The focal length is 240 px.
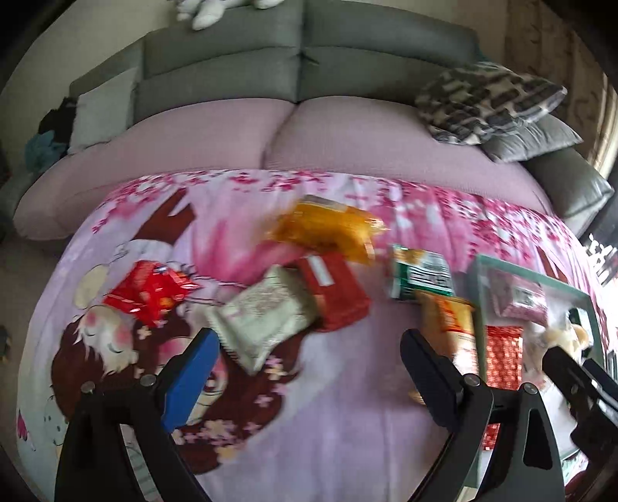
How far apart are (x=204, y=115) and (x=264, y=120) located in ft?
0.683

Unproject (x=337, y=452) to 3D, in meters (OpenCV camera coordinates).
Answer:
(0.022, 0.137, 0.134)

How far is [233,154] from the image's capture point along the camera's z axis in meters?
0.417

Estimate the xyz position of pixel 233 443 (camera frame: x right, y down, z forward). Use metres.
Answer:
(-0.056, 0.134, 0.136)

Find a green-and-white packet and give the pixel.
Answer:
[421,276]

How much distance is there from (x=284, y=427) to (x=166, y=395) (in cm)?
12.0

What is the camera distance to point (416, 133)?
432 millimetres

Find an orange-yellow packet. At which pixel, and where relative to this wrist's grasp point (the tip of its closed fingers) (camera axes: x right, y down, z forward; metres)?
(450, 321), offset (0.110, 0.008, 0.026)

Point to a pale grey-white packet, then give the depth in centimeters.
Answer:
(263, 313), 18.5 centimeters

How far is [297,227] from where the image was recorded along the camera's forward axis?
0.228 metres

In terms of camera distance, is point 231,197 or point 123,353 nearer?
point 123,353

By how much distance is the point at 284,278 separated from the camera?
216 millimetres

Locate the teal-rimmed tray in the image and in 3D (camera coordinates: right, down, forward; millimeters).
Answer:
(481, 294), at (163, 26, 179)

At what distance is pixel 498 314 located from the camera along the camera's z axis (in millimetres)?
172

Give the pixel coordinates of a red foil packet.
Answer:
(149, 292)

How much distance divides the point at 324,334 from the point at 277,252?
0.324 ft

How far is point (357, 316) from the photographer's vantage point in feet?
0.631

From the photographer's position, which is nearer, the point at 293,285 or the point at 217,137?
the point at 293,285

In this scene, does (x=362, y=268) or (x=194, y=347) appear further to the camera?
(x=362, y=268)

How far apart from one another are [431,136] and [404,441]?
55.2 centimetres

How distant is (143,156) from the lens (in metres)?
0.432

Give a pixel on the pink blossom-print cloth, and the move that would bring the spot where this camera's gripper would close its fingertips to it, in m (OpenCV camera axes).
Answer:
(328, 444), offset (0.015, 0.097, 0.008)

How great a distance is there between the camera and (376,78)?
626 millimetres
